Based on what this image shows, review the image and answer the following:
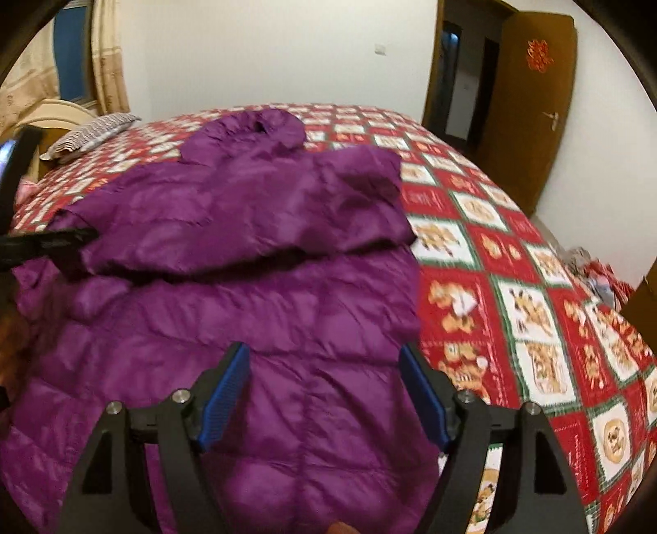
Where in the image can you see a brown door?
(530,103)

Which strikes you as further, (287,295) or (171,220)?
(171,220)

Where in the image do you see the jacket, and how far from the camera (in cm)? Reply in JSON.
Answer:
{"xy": [246, 296], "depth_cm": 15.8}

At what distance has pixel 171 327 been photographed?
5.37 inches

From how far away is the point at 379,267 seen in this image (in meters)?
0.17

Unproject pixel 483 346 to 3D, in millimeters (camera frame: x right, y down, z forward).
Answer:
(122, 50, 155)

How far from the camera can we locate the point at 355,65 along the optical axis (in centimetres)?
133.7

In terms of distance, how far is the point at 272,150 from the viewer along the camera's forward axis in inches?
12.86

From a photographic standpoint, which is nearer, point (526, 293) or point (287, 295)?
point (287, 295)

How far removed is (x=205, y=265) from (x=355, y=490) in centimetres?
16.2

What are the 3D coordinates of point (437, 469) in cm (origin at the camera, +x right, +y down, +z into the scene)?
(5.8, 9.4, 8.8)

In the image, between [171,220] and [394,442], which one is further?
[171,220]

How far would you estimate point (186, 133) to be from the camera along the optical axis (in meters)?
0.59

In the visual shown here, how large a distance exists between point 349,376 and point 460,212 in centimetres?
28.1

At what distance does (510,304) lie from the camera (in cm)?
18.5

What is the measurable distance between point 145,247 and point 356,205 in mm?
185

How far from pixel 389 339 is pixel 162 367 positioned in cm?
13.1

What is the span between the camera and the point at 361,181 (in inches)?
8.26

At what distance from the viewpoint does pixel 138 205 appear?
0.780 ft
